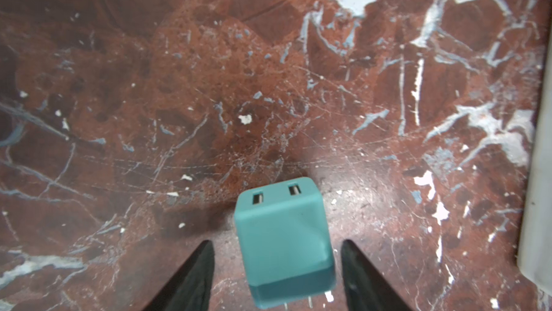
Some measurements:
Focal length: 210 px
How big a vertical shift, in the gripper frame, aims the gripper at the teal plug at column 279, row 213? Use a full sentence.
Answer:
For the arm to point straight at the teal plug, its up/down shift in the gripper's own frame is 0.027 meters up.
